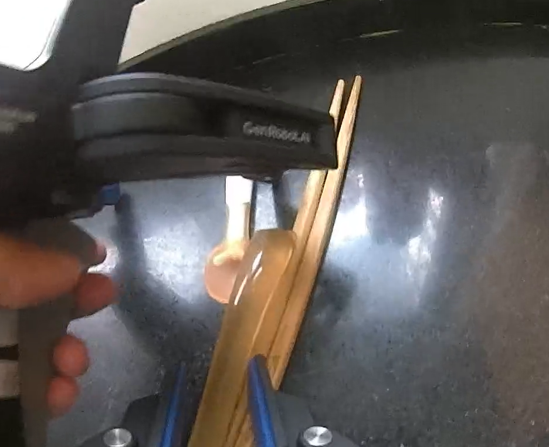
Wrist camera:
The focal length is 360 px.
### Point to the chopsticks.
(x=318, y=249)

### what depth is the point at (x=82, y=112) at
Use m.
Roughly 0.081 m.

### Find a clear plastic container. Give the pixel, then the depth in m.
I can't see the clear plastic container here.

